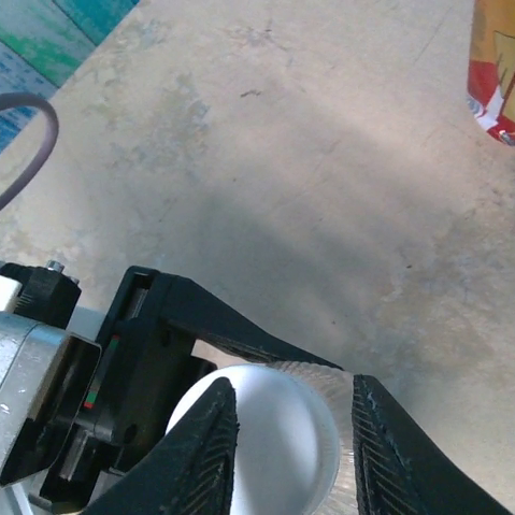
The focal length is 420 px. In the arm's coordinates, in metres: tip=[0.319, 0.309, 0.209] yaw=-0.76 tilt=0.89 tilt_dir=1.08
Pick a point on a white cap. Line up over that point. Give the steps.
White cap: pixel (266, 425)
Spot straight below the gripper: (312, 401)
Offset right in the image ≈ -0.011 m
Offset up in the image ≈ -0.005 m
Image right, in the arm's axes = (cos(yaw), sin(yaw)) = (cos(-0.76), sin(-0.76)) = (0.725, -0.689)
Image up, in the arm's axes = (-sin(yaw), cos(yaw)) = (0.689, 0.725)
Move = offset right · image right + offset up · image up = -0.011 · (0.725, -0.689) + (-0.005) · (0.689, 0.725) = (-0.011, 0.004) m
Target = tip + move = (0.319, 0.309) + (-0.011, 0.004) = (0.308, 0.313) m
Length of the move = √((-0.011)² + 0.004²) = 0.012 m
Lined up before the move (within 0.02 m)? 0.012 < 0.02, so yes
